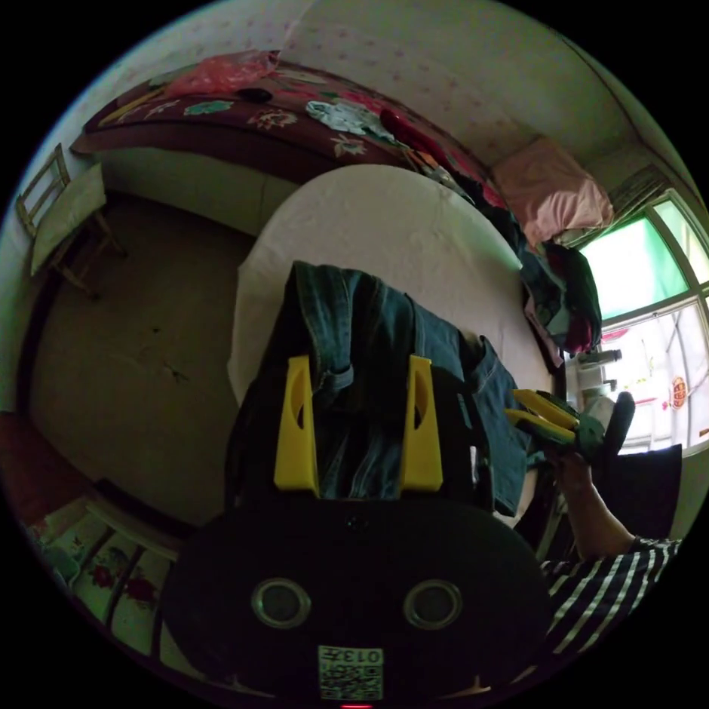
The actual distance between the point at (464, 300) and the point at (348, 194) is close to 41.1 centimetres.
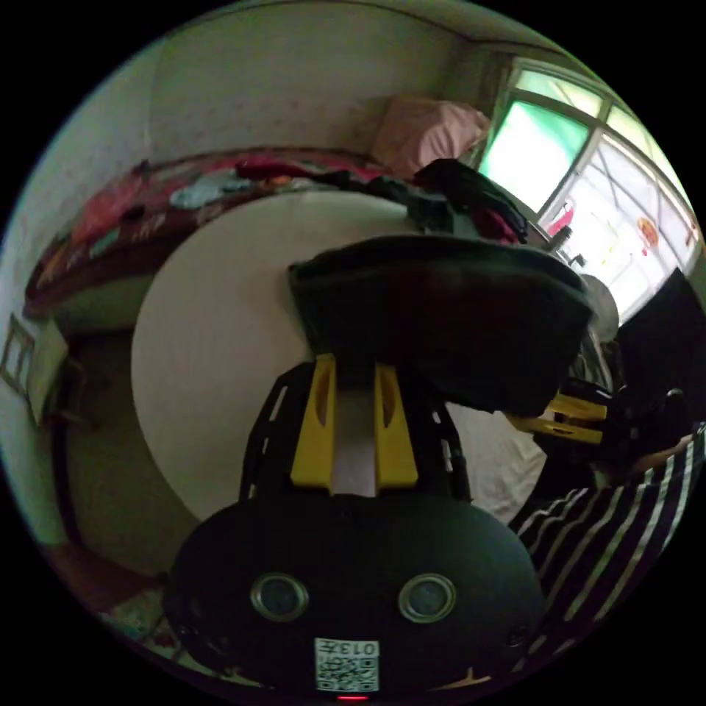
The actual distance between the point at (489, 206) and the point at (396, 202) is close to 62.4 centimetres.
